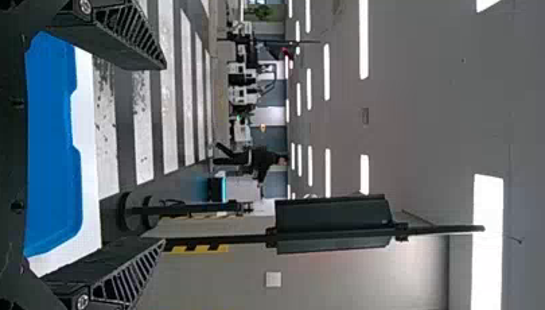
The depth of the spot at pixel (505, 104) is 1.90 m.
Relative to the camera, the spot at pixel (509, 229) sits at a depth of 1.86 m.
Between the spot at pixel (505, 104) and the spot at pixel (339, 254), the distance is 1.63 m.
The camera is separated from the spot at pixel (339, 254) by 2.48 m.
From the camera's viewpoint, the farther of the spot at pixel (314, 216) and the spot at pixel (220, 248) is the spot at pixel (220, 248).
